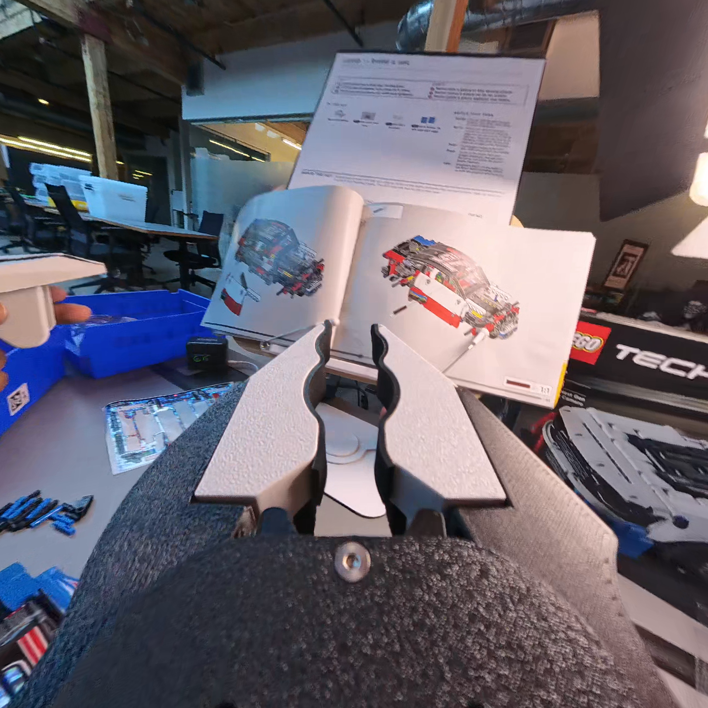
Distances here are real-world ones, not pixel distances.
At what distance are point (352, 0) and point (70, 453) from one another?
4875 millimetres

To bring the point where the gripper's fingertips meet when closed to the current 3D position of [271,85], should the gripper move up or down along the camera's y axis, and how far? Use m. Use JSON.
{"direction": "up", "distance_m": 3.682}

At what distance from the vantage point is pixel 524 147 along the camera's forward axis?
355 mm

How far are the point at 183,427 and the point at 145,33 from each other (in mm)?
6588

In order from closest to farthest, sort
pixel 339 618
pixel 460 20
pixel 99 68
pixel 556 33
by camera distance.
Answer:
pixel 339 618 → pixel 460 20 → pixel 556 33 → pixel 99 68

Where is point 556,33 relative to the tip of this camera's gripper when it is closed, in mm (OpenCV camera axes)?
(1777, -2796, 2448)

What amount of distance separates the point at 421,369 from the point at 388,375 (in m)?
0.011

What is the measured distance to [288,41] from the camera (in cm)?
380.9

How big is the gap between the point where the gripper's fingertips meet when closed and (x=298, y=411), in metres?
0.076

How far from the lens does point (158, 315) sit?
76.4 cm

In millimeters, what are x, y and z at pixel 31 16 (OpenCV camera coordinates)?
(-4532, -4745, 4179)

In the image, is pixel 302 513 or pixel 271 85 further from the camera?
pixel 271 85

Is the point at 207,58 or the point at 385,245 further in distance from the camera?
the point at 207,58

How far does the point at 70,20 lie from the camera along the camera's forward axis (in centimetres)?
362.2

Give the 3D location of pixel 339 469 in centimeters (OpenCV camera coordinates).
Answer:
(-2.0, 15.8, 40.5)

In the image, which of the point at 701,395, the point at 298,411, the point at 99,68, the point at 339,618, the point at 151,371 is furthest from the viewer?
the point at 99,68

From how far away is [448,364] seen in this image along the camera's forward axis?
32.3 cm

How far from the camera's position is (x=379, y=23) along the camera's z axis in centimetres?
324.4

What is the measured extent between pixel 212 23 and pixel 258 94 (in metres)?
1.047

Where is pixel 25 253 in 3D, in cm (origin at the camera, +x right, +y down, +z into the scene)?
(-436.8, -133.0, 394.7)

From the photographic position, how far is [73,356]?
0.514 meters

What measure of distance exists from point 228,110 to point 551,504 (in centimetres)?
622.4

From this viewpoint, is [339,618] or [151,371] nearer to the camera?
[339,618]

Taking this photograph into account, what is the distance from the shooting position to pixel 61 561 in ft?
0.862

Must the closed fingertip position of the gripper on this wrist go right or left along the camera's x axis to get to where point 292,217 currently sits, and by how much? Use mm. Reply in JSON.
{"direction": "left", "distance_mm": 75}

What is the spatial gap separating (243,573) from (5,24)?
8647mm

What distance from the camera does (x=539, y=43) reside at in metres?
2.661
